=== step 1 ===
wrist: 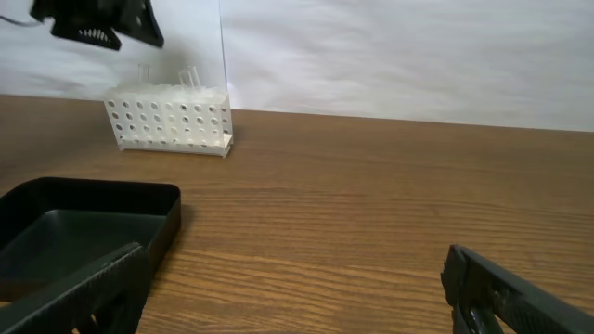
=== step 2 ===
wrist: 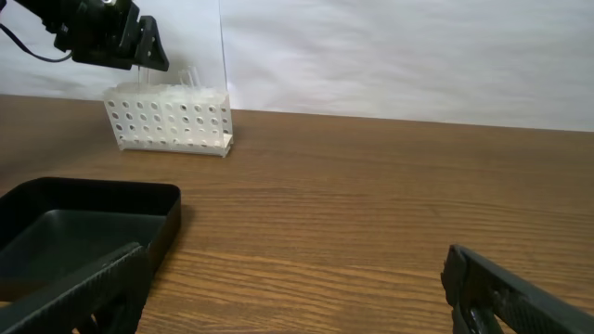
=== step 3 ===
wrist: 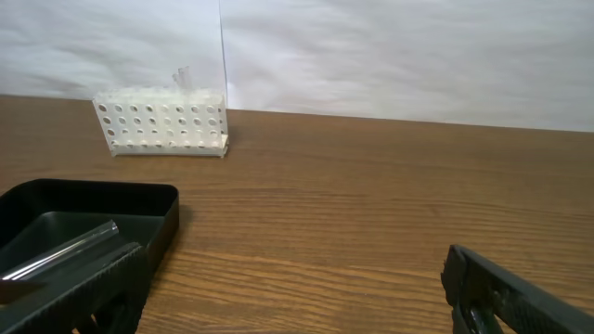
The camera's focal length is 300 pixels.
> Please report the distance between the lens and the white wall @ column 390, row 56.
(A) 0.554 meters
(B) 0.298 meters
A
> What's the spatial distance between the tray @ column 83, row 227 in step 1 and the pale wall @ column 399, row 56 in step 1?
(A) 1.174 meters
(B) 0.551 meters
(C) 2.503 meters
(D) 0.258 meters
B
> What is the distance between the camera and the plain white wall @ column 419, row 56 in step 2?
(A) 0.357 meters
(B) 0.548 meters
B
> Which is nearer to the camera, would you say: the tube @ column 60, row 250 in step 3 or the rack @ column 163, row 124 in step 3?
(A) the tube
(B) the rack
A
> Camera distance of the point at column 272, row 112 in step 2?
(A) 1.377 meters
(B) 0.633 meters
B
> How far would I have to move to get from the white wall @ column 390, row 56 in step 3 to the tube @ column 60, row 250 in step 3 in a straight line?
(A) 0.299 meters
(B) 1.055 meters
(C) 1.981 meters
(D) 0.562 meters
D
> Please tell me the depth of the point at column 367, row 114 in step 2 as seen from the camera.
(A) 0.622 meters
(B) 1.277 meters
A
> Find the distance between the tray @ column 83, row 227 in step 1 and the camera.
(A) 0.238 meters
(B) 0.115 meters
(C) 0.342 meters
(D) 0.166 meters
C
